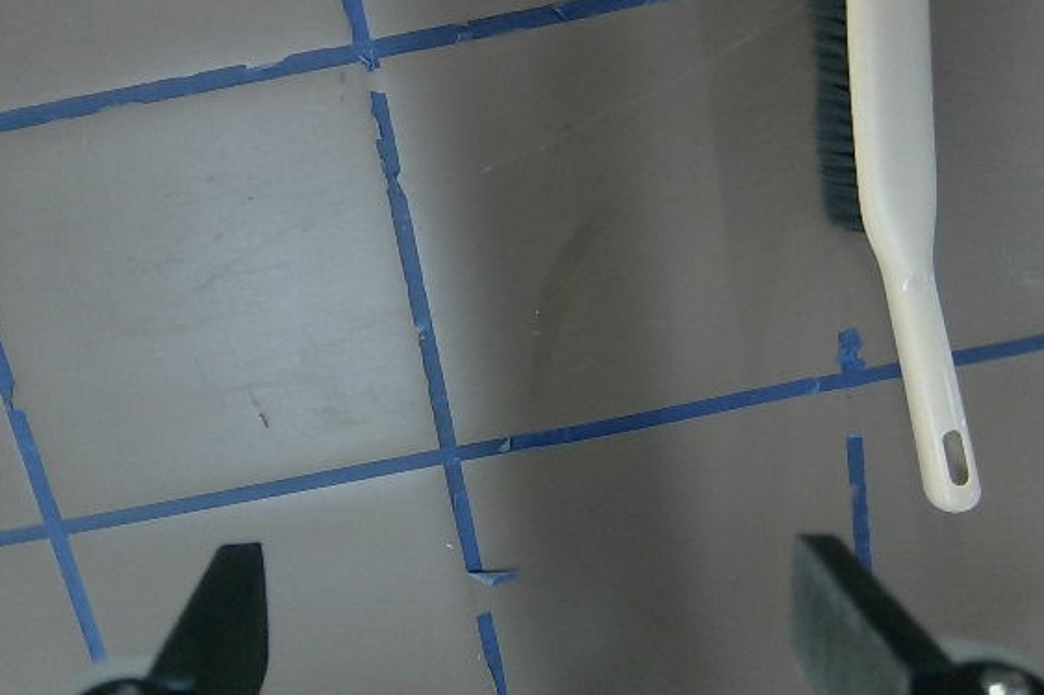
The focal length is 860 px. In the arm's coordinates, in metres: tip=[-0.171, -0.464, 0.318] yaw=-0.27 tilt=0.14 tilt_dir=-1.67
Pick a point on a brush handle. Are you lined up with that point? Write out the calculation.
Brush handle: pixel (889, 54)
Where the gripper would land: (462, 212)
Gap right in the image ≈ 0.205 m
Gap up in the image ≈ 0.084 m
Image right, in the arm's axes = (cos(yaw), sin(yaw)) = (cos(-0.27), sin(-0.27)) = (0.964, -0.267)
Image up, in the arm's axes = (-sin(yaw), cos(yaw)) = (0.267, 0.964)
Move = gap right × image right + gap up × image up = 0.205 × (0.964, -0.267) + 0.084 × (0.267, 0.964) = (0.220, 0.026) m
New position = tip + move = (-0.171, -0.464) + (0.220, 0.026) = (0.049, -0.438) m
Distance to move = √(0.220² + 0.026²) = 0.222 m
Lined up (within 0.02 m)? 0.222 ≥ 0.02, so no
